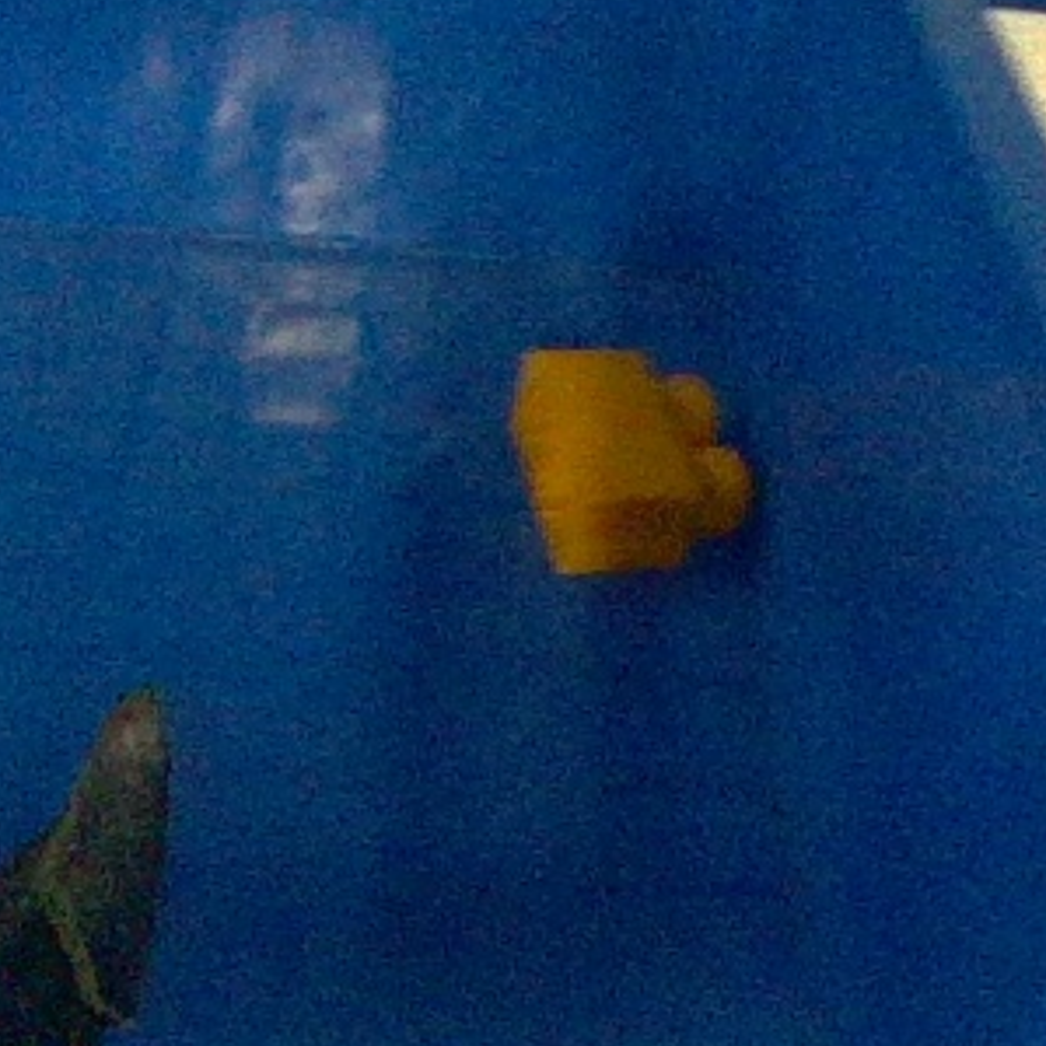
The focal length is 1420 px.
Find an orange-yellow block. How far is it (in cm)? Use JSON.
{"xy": [631, 470], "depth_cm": 39.8}
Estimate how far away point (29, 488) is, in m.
0.409
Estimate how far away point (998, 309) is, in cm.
24.8
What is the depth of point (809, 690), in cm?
35.3
